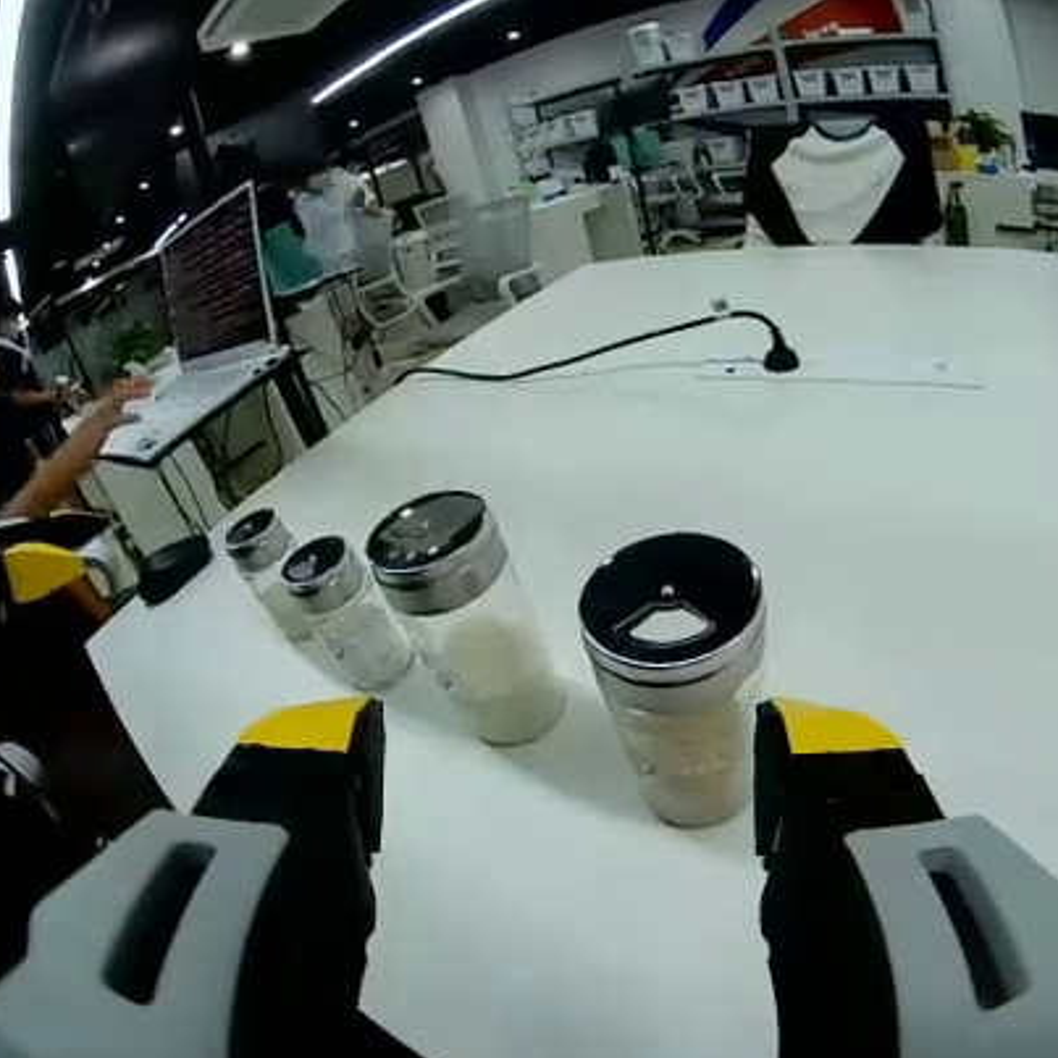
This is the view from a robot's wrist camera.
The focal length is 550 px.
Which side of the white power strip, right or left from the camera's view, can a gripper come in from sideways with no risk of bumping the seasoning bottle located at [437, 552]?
right

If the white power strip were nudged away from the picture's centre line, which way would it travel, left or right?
right

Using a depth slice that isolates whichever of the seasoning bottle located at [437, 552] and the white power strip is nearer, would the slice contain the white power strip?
no

